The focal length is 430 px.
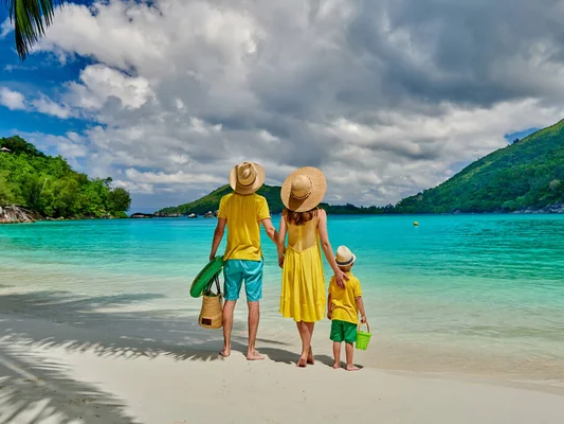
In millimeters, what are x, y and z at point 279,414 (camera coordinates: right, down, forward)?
(-18, 1669, 3501)

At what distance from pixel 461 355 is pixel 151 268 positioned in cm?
1398

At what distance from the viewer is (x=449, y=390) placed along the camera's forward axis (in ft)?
13.8

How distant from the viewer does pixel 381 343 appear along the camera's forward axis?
6.65 meters

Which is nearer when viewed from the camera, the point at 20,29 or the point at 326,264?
the point at 20,29

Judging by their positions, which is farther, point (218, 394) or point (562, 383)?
point (562, 383)

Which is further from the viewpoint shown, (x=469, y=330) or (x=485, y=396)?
(x=469, y=330)

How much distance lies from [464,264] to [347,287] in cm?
1585

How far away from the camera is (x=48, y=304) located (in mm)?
9417

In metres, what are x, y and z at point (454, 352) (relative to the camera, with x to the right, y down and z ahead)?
(2.51, 2.05, 6.23)

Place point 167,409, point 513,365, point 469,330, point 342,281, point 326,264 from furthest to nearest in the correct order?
point 326,264
point 469,330
point 513,365
point 342,281
point 167,409

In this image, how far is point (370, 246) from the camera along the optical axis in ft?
101

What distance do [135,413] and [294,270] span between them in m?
2.16

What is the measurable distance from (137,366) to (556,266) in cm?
1788

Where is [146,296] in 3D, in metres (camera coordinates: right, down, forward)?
(-3.49, 2.17, 10.91)

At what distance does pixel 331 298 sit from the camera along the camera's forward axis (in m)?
4.95

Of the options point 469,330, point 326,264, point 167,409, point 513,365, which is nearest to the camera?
point 167,409

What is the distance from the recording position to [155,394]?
382 cm

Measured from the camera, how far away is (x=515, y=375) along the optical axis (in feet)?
17.4

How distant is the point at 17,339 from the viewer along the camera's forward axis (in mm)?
5636

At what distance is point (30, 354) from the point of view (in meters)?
4.93

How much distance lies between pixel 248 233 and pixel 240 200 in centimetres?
42

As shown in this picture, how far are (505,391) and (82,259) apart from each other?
20.8 m
